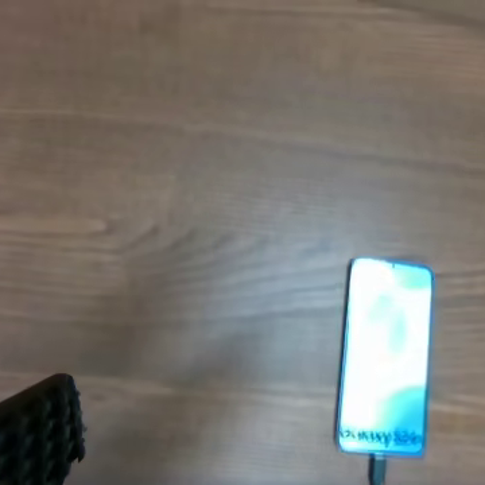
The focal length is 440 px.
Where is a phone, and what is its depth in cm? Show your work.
Location: (390, 294)
Endpoints: (379, 454), (391, 261)
Size in the image = √((391 - 379)² + (454 - 261)²) = 193 px
Real size ≈ 15.9 cm
Depth = focal length × real size / size in the image = 440 × 15.9 / 193 = 36.2 cm
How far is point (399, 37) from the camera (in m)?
0.438
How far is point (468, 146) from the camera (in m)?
0.429
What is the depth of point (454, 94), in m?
0.437
